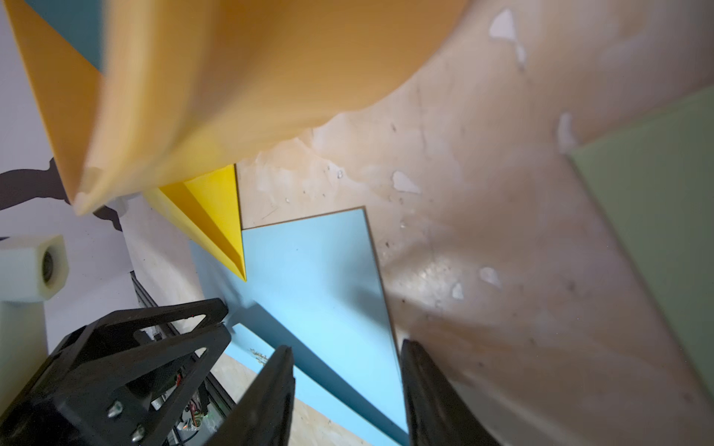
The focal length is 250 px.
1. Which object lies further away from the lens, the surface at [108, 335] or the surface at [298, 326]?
surface at [108, 335]
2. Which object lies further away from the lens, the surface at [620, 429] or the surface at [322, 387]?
surface at [322, 387]
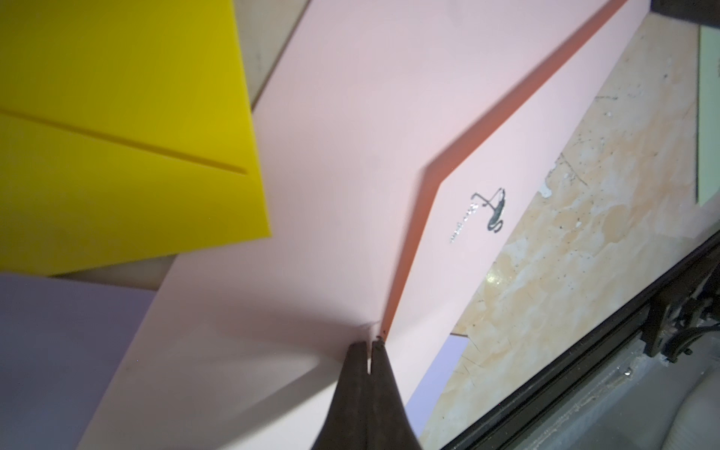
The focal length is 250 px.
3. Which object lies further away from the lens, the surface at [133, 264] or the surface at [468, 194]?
surface at [468, 194]
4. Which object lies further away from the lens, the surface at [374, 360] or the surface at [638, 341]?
surface at [638, 341]
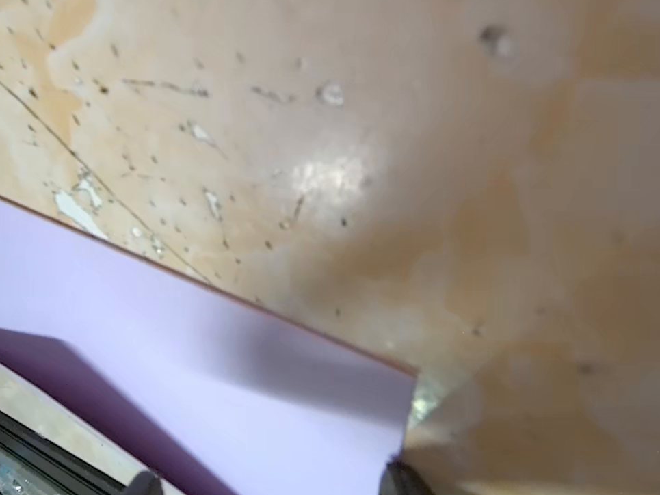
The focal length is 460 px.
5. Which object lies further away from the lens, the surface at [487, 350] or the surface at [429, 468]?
surface at [429, 468]
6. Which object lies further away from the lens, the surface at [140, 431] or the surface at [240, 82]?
surface at [140, 431]
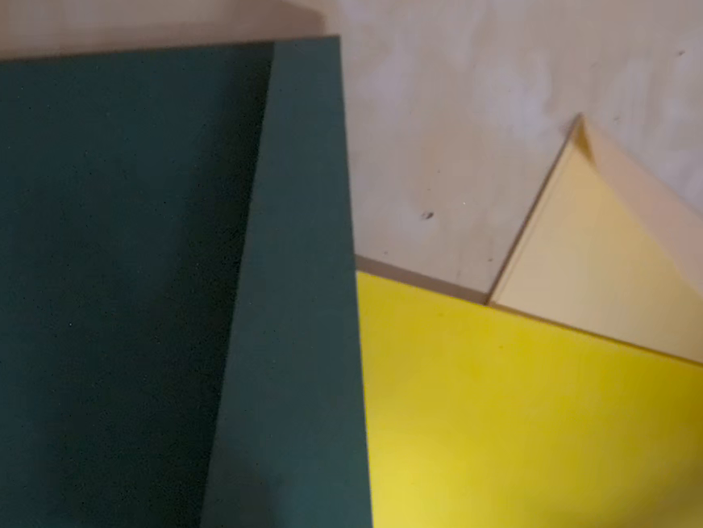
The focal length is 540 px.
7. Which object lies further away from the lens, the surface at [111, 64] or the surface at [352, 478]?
surface at [352, 478]
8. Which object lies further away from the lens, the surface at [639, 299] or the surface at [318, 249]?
surface at [639, 299]
